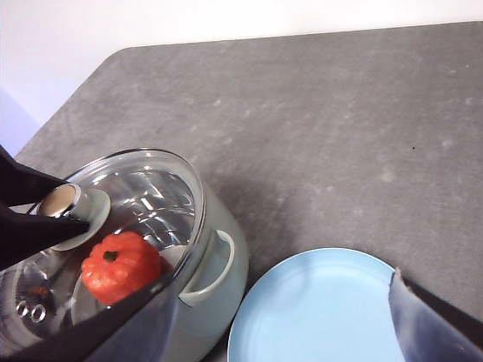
If the photo were read like a map with north at the top, which of the pumpkin at (x=123, y=263) or the lid at (x=151, y=186) would be further south? the pumpkin
Rejecting the object shown lower in the frame, which of the pumpkin at (x=123, y=263) or the lid at (x=151, y=186) would be chosen? the lid
Would the NumPy slice img[:, :img.shape[1] // 2] include the pumpkin at (x=123, y=263)? yes
